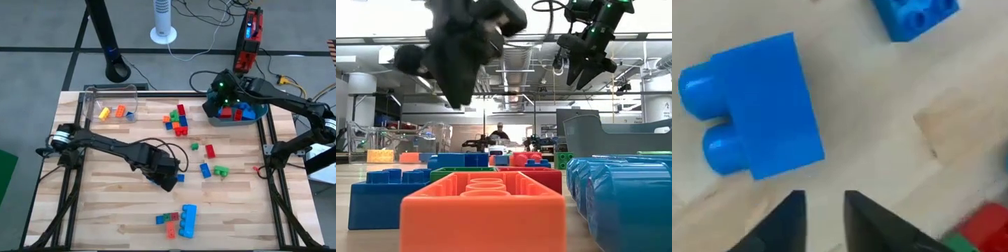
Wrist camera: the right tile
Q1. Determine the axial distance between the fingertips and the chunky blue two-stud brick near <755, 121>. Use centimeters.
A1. About 5.0 centimeters.

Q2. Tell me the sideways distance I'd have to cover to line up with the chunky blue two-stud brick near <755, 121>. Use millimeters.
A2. Left by 29 millimeters.

